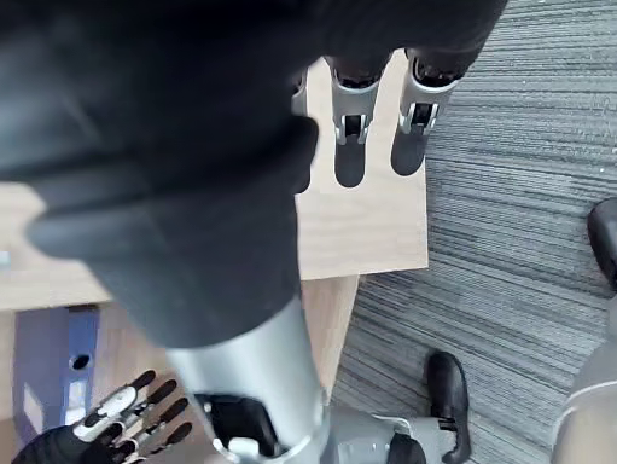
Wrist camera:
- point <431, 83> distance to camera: 0.118 m
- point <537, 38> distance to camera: 0.576 m
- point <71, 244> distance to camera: 0.087 m
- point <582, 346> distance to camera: 0.526 m
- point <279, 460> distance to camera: 0.143 m
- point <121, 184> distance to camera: 0.076 m
